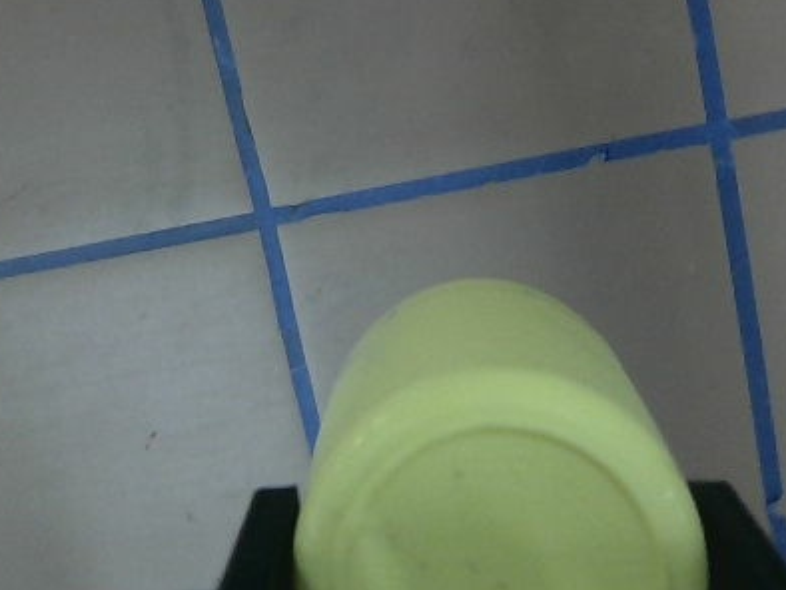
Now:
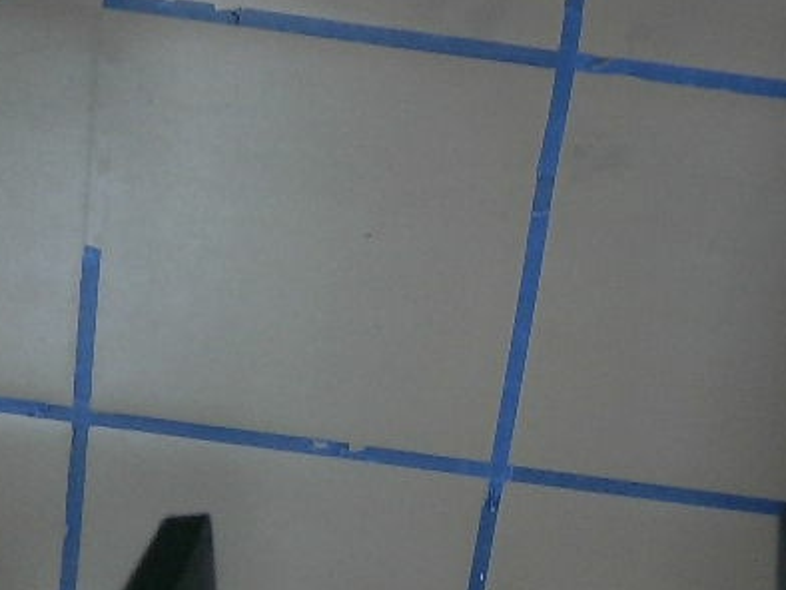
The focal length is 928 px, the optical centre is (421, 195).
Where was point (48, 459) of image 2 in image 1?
out of view
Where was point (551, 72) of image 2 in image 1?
[256, 234]
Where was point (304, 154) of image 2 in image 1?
[71, 379]
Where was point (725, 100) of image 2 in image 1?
[429, 206]
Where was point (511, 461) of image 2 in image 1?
out of view
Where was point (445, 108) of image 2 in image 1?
[176, 298]
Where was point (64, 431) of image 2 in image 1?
out of view
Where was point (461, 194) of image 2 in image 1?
[221, 372]
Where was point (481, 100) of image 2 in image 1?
[204, 280]
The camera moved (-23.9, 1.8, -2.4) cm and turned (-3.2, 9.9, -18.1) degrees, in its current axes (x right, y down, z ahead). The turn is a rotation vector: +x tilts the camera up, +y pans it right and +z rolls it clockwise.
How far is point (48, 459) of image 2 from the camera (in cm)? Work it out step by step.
Match in image 1: out of view, so can't triangulate
Estimated depth ≈ 54.9 cm
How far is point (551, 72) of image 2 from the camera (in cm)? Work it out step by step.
Match in image 1: (256, 234)
Lens distortion: small
Corrected for the turn = (256, 234) rotated by (3.2, -9.9, 18.1) degrees = (90, 102)
Parallax in x = 90 − 551 = -461 px
Pixels from centre = 90 − 421 = -331 px
Depth = (focal length × move right − pixels from centre × move ahead) / parallax = (928 × (-23.9) − (-331) × (-2.4)) / (-461) = (-22179.2 − 794.4) / (-461) = -22973.6 / (-461) = 49.8 cm
